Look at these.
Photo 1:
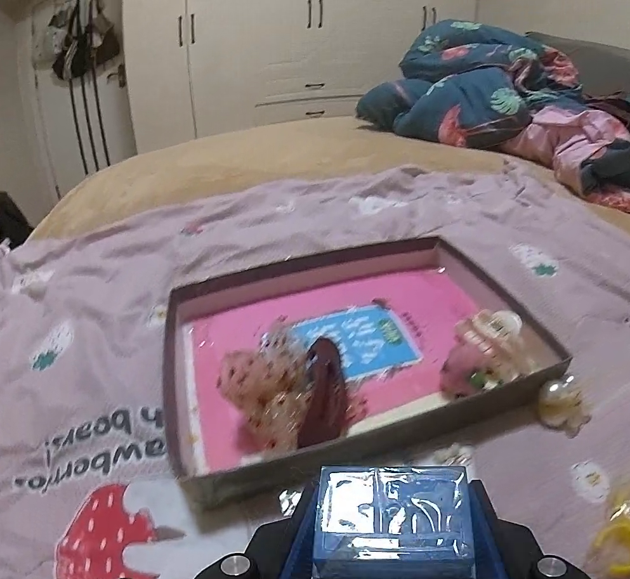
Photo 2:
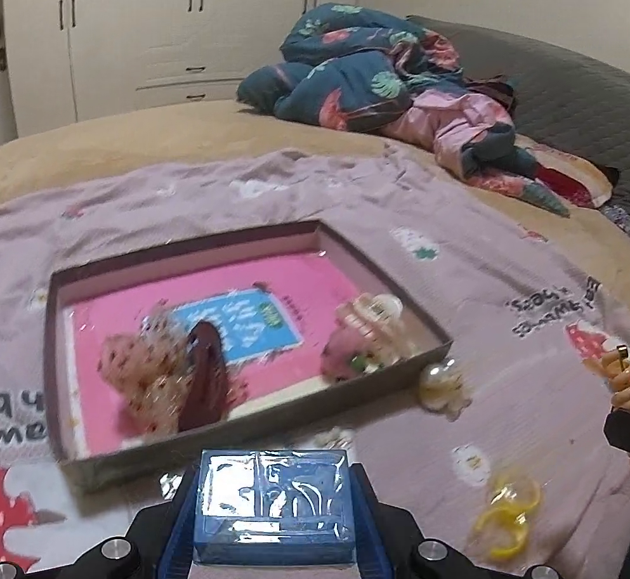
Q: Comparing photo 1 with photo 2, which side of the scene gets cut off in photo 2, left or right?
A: Left
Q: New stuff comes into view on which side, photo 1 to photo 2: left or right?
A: Right
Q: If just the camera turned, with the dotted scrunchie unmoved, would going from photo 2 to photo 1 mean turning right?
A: No
